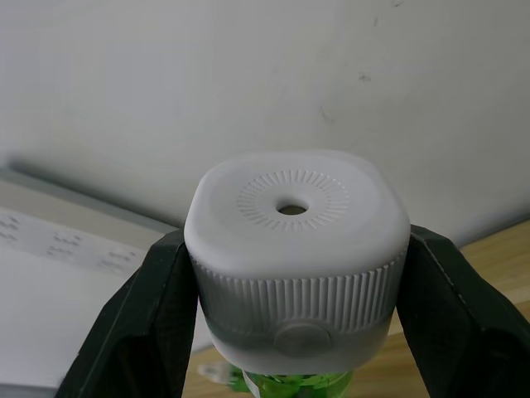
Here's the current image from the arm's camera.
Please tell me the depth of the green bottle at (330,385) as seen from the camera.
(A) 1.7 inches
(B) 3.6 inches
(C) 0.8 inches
B
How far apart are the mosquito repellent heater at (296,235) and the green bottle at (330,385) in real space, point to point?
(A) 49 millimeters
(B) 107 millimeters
A
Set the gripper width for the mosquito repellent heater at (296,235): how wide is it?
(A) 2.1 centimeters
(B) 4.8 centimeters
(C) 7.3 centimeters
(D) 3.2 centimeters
B
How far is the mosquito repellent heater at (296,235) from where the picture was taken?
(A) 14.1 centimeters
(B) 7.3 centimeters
B
